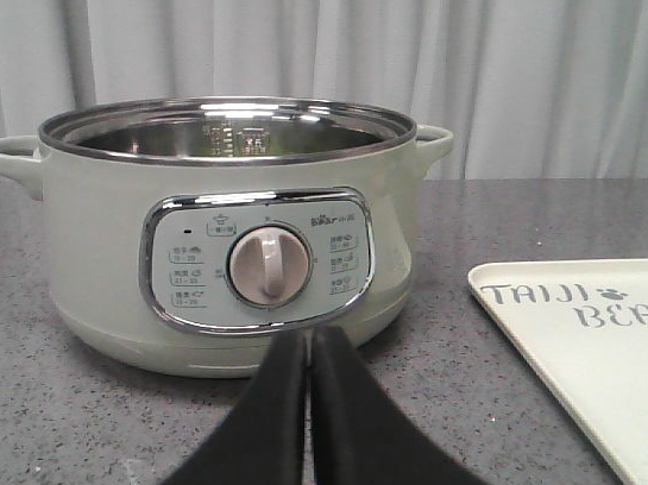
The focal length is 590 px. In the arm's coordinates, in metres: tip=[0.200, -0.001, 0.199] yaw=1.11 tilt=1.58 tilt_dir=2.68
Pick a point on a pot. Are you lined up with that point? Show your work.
Pot: pixel (215, 226)
Where the gripper would land if it went straight down: below the picture
Error right in the picture: about -0.038 m
Error up in the picture: about 0.161 m
Picture right, in the arm's axes = (cos(yaw), sin(yaw)) = (cos(1.11), sin(1.11)) = (0.445, 0.896)
Picture up, in the arm's axes = (-sin(yaw), cos(yaw)) = (-0.896, 0.445)
Move = error right * picture right + error up * picture up = -0.038 * (0.445, 0.896) + 0.161 * (-0.896, 0.445) = (-0.161, 0.038) m
Target = tip + move = (0.200, -0.001) + (-0.161, 0.038) = (0.039, 0.037) m
Length of the move = sqrt((-0.161)^2 + 0.038^2) = 0.165 m
Lined up (within 0.02 m)? 0.165 >= 0.02, so no
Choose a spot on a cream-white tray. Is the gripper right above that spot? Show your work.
Cream-white tray: pixel (606, 328)
Where the gripper would land if it went straight down: below the picture
Error right in the picture: about 0.210 m
Error up in the picture: about 0.237 m
Picture right, in the arm's axes = (cos(yaw), sin(yaw)) = (cos(1.11), sin(1.11)) = (0.445, 0.896)
Picture up, in the arm's axes = (-sin(yaw), cos(yaw)) = (-0.896, 0.445)
Move = error right * picture right + error up * picture up = 0.210 * (0.445, 0.896) + 0.237 * (-0.896, 0.445) = (-0.119, 0.294) m
Target = tip + move = (0.200, -0.001) + (-0.119, 0.294) = (0.081, 0.293) m
Length of the move = sqrt((-0.119)^2 + 0.294^2) = 0.317 m
Lined up (within 0.02 m)? 0.317 >= 0.02, so no
